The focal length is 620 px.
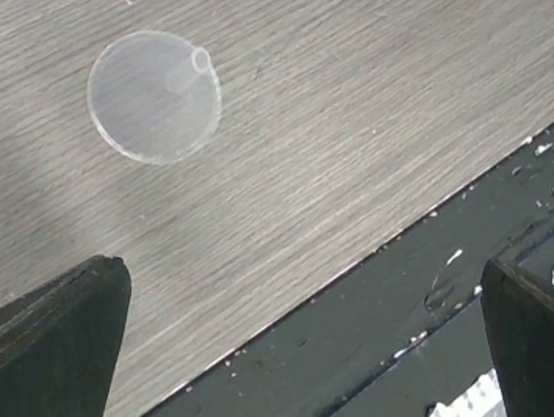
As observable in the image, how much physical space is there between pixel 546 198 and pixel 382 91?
0.443 feet

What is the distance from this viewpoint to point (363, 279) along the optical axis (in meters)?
0.34

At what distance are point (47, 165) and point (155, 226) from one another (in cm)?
5.6

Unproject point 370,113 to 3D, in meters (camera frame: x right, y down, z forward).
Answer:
(0.052, -0.053, 0.339)

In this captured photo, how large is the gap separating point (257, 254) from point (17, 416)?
0.23 m

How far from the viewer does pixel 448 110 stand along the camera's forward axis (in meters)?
0.36

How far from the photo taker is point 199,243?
12.23 inches

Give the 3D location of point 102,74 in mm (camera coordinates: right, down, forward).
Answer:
(-81, -63, 292)

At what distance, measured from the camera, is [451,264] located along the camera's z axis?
36.1 centimetres

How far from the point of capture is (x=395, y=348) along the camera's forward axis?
1.148 ft

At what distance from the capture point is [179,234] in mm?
307

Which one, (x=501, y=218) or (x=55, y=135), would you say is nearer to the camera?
(x=55, y=135)

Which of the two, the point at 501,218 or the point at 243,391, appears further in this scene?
the point at 501,218

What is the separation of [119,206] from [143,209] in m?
0.01

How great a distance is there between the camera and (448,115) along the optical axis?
0.36 m

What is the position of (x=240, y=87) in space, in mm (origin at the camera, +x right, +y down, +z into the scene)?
(-18, -62, 314)

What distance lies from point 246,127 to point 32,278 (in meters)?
0.12

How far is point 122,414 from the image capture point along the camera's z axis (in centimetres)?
30.2

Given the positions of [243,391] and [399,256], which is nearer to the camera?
[243,391]

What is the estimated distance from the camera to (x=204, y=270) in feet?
1.02

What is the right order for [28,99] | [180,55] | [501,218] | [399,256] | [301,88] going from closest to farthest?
[28,99], [180,55], [301,88], [399,256], [501,218]

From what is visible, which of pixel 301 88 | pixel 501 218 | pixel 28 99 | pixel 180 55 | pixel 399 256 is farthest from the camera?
pixel 501 218

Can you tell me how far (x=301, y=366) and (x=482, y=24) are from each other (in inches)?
8.94
